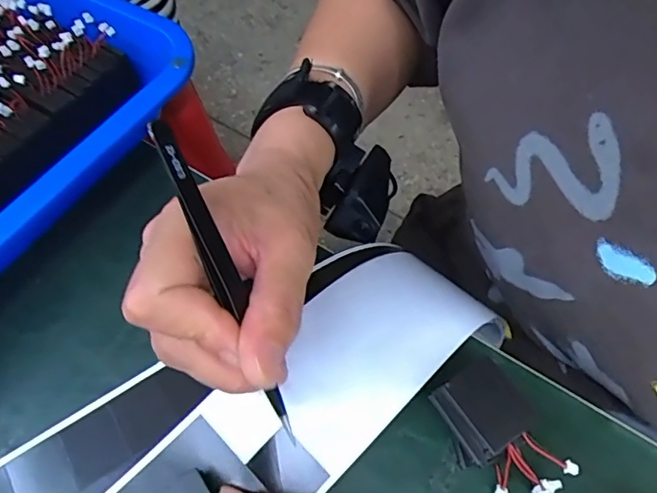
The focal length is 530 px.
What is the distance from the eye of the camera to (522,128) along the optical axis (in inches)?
9.63

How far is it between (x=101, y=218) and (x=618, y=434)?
0.288m

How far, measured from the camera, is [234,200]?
0.726ft

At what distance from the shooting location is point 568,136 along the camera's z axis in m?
0.227

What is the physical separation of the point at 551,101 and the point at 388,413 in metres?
0.153

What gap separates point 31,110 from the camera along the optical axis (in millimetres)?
301

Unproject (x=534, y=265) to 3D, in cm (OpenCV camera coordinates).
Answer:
(10.5, 1.0, 27.2)

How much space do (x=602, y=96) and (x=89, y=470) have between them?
265 mm

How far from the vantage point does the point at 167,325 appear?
18.5cm

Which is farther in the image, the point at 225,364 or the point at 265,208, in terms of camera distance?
the point at 265,208

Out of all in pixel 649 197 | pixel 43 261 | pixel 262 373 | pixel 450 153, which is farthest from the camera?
pixel 450 153

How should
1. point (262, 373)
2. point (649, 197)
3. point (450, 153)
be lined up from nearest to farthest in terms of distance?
point (262, 373), point (649, 197), point (450, 153)

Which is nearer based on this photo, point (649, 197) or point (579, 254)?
point (649, 197)

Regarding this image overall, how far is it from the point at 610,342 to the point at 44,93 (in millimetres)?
331

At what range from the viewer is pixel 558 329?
0.283 m

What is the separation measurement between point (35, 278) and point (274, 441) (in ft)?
0.524

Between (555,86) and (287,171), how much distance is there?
12.2 centimetres

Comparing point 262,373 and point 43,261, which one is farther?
point 43,261

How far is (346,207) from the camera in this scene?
0.303m

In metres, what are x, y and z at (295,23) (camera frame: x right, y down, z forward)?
(-0.094, -0.640, 1.535)

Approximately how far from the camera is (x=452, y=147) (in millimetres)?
1310

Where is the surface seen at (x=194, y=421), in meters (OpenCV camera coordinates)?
(-0.061, 0.079, 0.241)

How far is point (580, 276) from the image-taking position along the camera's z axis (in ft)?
0.818
